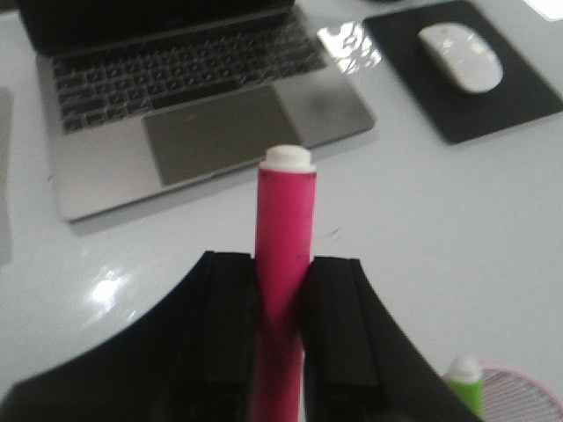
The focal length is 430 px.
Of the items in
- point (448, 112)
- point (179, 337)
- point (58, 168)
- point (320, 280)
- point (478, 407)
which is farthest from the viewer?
point (448, 112)

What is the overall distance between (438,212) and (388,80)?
177mm

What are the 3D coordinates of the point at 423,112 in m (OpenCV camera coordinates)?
(0.154, -0.086, 0.474)

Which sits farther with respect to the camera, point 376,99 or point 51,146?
point 376,99

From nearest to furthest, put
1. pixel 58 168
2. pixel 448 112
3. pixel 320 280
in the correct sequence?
pixel 320 280, pixel 58 168, pixel 448 112

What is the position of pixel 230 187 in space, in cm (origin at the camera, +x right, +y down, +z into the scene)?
(-4.8, -0.4, 40.2)

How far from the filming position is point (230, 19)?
0.523m

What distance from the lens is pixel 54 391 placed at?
0.202ft

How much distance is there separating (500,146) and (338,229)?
20.7cm

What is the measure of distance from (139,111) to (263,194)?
0.366 m

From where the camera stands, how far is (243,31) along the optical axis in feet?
1.686

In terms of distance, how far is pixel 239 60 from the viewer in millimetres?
486

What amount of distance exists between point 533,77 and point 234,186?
38.3 centimetres

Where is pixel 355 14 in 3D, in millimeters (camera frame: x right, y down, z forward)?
(96, -230, 564)

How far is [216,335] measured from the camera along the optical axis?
0.083 m

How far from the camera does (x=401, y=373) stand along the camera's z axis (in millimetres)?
75

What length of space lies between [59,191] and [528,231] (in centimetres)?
42.0

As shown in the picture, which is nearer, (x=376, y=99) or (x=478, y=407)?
(x=478, y=407)

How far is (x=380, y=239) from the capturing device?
15.06 inches

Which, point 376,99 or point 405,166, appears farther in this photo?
point 376,99

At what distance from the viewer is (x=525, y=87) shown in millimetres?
505

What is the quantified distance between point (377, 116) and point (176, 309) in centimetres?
41.2

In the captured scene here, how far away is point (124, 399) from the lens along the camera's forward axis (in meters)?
0.062
